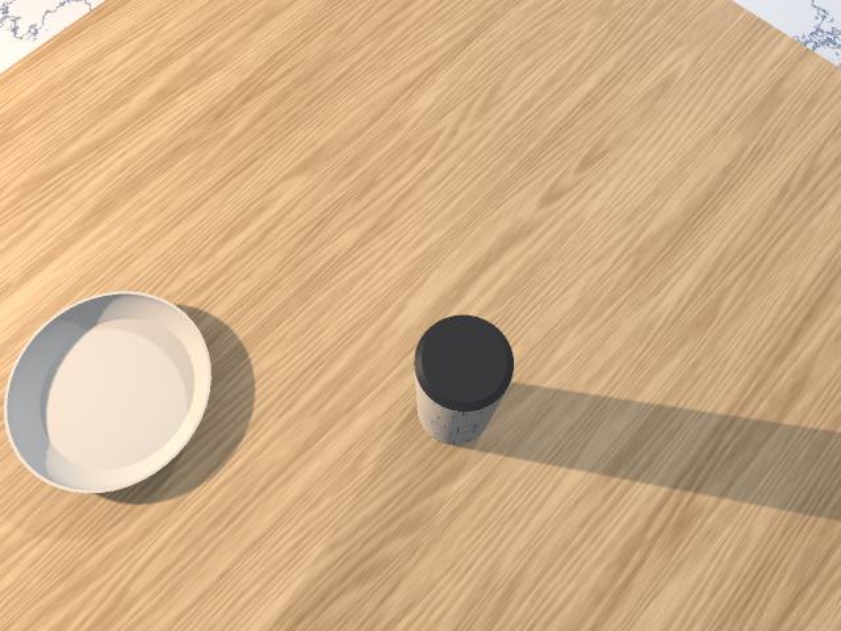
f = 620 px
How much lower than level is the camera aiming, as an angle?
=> approximately 70°
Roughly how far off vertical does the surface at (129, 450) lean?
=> approximately 90°
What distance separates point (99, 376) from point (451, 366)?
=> approximately 29 centimetres
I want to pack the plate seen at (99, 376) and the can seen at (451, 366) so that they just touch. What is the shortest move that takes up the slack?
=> approximately 15 centimetres
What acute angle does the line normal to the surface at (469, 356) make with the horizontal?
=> approximately 90°
